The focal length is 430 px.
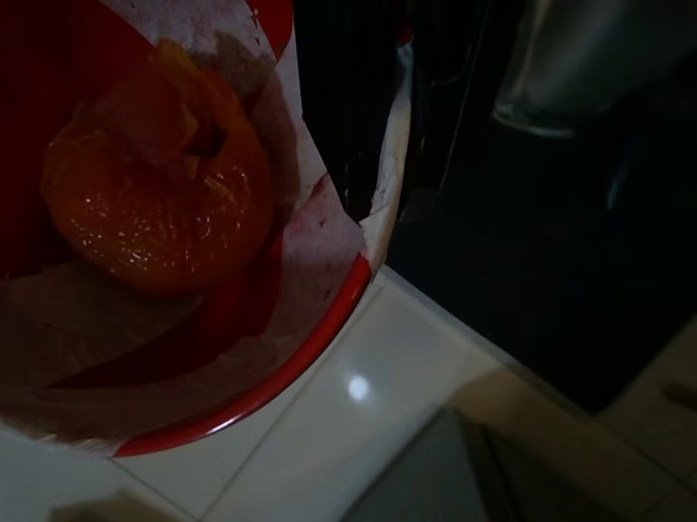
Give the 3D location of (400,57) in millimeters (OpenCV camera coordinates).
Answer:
(8, -31, 63)

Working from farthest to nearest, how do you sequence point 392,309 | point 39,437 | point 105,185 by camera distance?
1. point 392,309
2. point 105,185
3. point 39,437

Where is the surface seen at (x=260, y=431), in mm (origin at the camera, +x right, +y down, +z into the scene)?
(-154, 286, 755)

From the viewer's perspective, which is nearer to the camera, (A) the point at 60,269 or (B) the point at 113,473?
(A) the point at 60,269

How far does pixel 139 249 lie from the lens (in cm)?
14.9

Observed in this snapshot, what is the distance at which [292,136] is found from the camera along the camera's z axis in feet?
0.579

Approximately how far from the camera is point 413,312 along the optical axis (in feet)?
2.229

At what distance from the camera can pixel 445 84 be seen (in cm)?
6.3

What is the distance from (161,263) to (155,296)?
0.026 m

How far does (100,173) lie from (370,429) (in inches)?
26.32

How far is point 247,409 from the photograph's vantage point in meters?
0.106

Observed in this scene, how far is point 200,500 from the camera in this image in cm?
79.3

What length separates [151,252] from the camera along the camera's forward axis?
0.149m

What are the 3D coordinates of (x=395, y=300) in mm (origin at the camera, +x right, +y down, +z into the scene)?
(74, 51, 678)

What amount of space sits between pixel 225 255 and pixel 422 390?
605mm

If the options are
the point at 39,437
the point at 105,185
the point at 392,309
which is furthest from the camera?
the point at 392,309

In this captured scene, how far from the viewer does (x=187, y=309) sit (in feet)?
0.595

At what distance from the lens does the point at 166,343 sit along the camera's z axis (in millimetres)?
172

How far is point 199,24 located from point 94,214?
9.4 cm

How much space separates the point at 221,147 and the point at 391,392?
61.5 cm

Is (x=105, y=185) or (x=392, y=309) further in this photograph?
(x=392, y=309)

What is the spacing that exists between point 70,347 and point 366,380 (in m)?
0.591

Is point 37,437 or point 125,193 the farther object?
point 125,193
